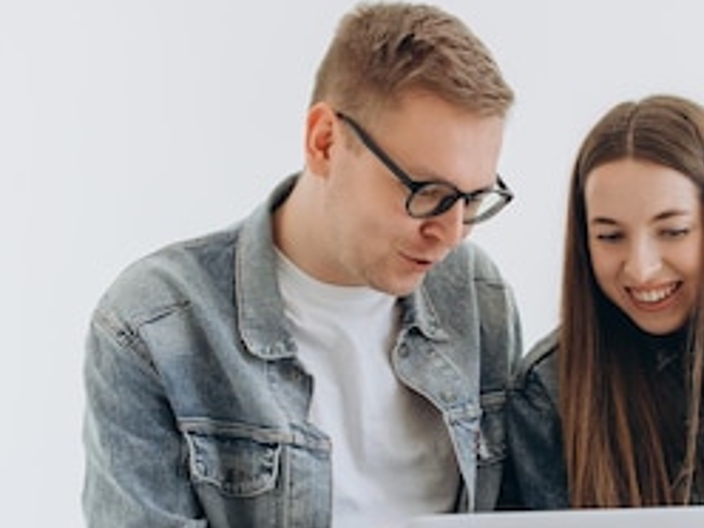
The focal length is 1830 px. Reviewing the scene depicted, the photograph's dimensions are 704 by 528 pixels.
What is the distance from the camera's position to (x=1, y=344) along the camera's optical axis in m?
3.08

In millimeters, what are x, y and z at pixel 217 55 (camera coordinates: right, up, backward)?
(-227, 350, -3097)

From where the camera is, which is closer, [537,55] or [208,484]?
[208,484]

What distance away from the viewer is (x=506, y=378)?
2047mm

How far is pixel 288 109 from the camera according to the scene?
311 centimetres

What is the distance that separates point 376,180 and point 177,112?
4.33 ft

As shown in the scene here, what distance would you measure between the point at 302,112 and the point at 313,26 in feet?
0.49

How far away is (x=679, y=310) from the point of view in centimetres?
203

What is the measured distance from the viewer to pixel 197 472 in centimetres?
181

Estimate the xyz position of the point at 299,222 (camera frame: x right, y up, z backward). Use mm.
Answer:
(-55, 43, -1930)

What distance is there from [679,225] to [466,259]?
245mm

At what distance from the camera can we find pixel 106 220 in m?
3.10

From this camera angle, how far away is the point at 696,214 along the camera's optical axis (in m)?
2.00

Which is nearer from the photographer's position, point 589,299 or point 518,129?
point 589,299

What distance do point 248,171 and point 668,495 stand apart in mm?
1288

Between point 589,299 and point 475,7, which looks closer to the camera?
point 589,299

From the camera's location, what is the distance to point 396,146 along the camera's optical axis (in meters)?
1.82

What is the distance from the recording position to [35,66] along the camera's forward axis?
308cm

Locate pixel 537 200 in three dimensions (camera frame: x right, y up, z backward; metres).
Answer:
(0.32, 0.11, -3.14)

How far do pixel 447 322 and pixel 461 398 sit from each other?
0.32 ft

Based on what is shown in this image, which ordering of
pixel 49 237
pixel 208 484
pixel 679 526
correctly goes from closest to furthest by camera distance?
pixel 679 526 → pixel 208 484 → pixel 49 237

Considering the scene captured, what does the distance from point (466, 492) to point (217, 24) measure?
1.38 metres

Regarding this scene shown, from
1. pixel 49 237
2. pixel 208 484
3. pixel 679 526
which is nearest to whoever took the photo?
pixel 679 526
